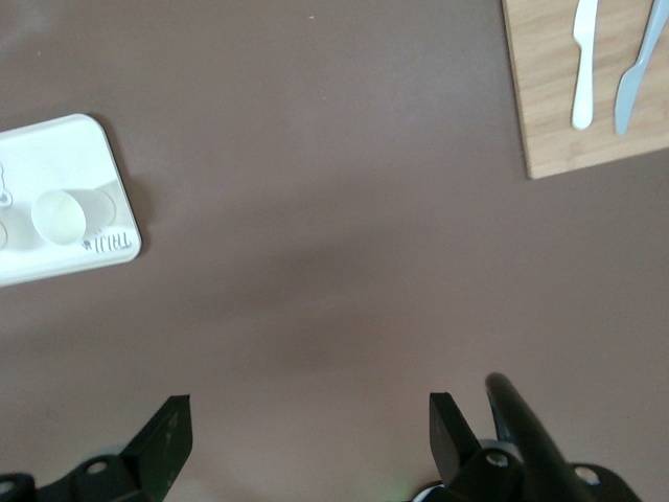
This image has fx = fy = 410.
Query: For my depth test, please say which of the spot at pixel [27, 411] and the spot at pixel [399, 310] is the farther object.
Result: the spot at pixel [27, 411]
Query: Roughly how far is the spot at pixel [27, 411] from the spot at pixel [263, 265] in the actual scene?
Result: 0.548 m
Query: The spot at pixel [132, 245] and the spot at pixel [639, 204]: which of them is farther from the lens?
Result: the spot at pixel [132, 245]
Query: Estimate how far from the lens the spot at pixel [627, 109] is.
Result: 0.495 m
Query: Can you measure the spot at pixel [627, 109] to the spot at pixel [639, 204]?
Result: 0.128 m
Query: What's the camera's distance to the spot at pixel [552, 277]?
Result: 0.574 m
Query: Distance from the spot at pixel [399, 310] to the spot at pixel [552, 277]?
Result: 0.222 m
